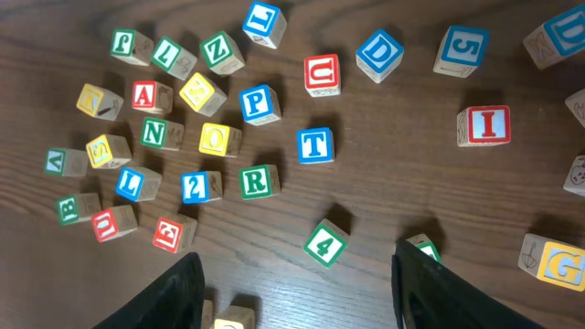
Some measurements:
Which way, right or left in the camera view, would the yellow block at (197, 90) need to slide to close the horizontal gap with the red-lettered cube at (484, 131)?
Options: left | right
right

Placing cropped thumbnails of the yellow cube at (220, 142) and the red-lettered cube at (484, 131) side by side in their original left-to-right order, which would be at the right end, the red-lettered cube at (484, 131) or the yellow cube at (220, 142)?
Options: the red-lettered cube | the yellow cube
the red-lettered cube

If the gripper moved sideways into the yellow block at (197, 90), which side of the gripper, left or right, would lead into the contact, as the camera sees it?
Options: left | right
left

